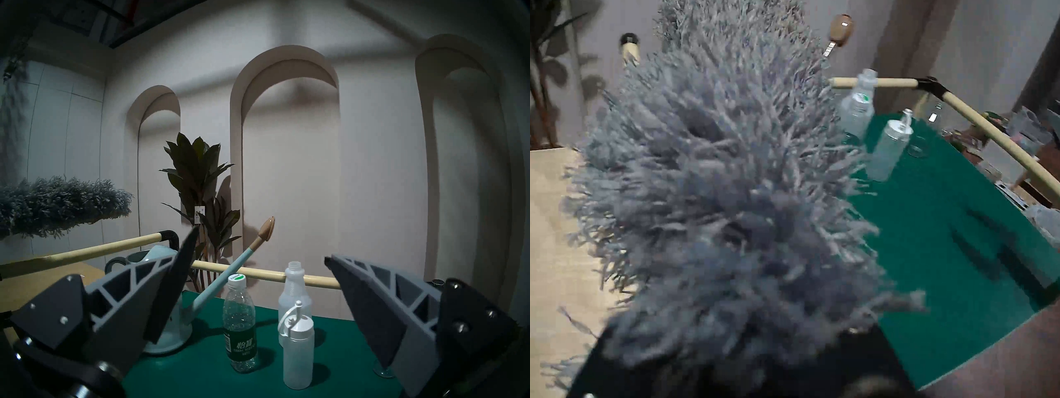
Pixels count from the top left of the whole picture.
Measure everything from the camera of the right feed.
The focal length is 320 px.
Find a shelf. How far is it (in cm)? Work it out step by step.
Location: (951, 252)
Edges: (887, 179), (1001, 339)
Size in pixels = √((1001 − 887)² + (339 − 179)²) = 196 px
Physical size ≈ 34.9 cm
Depth = focal length × physical size / size in pixels = 320 × 34.9 / 196 = 57.0 cm
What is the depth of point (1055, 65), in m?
2.785
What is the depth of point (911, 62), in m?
2.129
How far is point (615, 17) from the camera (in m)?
1.390
